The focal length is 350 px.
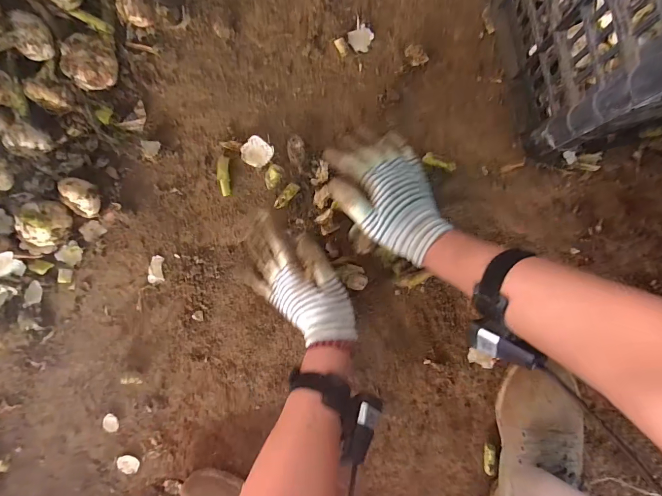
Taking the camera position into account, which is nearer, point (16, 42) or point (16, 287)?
point (16, 42)

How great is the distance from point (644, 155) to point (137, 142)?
2.060 ft

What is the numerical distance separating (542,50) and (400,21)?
0.173 m

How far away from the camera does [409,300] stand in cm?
45.3

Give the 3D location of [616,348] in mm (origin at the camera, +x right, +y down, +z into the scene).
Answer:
(191, 67, 233)

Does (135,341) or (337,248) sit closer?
(337,248)

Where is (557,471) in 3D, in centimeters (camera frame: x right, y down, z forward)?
(25.3, 25.1, 39.0)

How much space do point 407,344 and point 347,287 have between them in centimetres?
11.1

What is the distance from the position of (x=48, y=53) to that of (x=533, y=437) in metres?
0.722

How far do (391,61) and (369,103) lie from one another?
5.7 centimetres

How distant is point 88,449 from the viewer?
19.32 inches

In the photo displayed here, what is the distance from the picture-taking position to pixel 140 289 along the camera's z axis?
1.558 ft

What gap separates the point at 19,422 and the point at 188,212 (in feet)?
1.306

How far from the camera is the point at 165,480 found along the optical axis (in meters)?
0.492

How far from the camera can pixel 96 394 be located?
48.6 centimetres

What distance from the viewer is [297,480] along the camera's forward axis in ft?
0.917

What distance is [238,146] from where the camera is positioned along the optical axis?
1.472 feet

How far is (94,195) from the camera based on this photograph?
445 millimetres

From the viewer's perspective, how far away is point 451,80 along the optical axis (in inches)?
16.92

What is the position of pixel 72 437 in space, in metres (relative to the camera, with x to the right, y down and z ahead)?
(-0.364, 0.268, 0.491)
